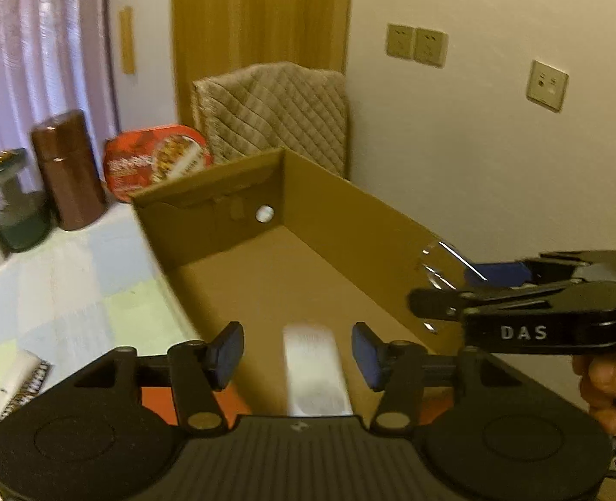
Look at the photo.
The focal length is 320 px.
Q1. Range to the point at [212, 311]? Measure in cm. Just the number.
A1. 36.3

Q2. Range to the point at [127, 170]? Measure in cm. Just the number.
A2. 50.6

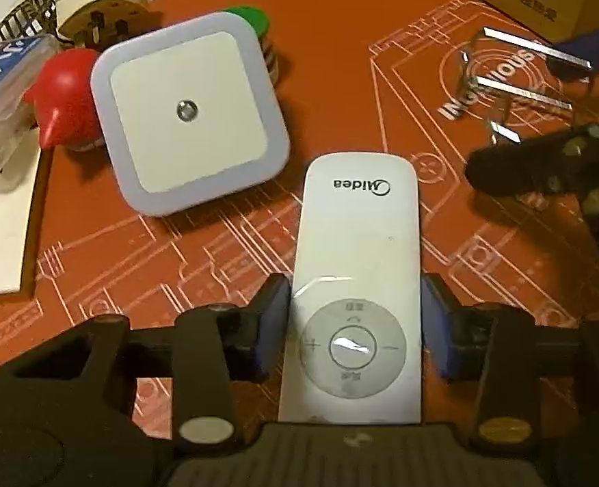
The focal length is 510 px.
Q3. Range to the point at [472, 113]? Measure in cm. Just the number.
A3. 21.4

Q4. Range to the point at [308, 382]? Measure in cm. Just the number.
A4. 14.6

